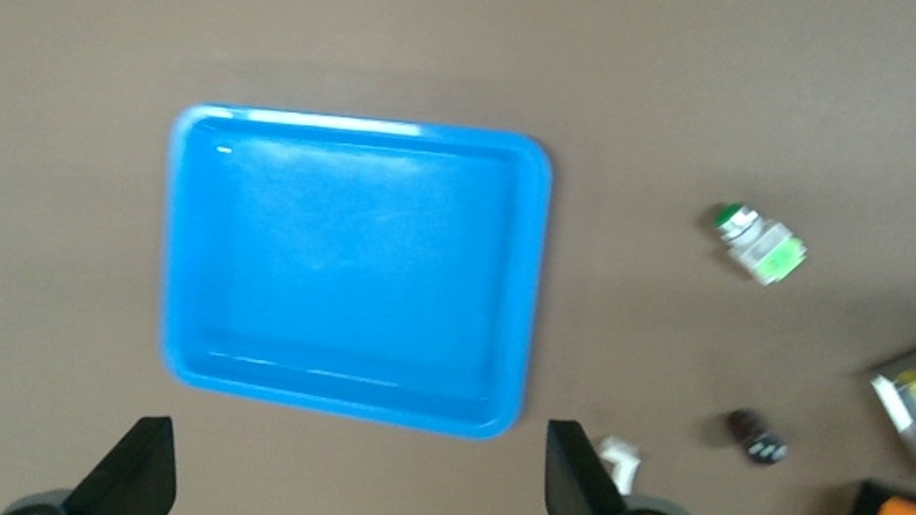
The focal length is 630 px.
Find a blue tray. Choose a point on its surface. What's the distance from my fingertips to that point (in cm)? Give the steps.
Where the fingertips would meet: pixel (359, 456), depth ~ 16.4 cm
Blue tray: pixel (352, 258), depth ~ 57.5 cm
Ahead = object depth - fingertip depth = 57.5 - 16.4 = 41.1 cm
Right of the fingertips ~ -3.2 cm
Down from the fingertips ~ -2.5 cm
Straight-line distance = sqrt(ahead**2 + right**2 + down**2) = sqrt(41.1**2 + (-3.2)**2 + (-2.5)**2) = 41.3 cm
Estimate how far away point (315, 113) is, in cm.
56.5
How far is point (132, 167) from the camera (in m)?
0.605
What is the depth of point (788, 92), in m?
0.494
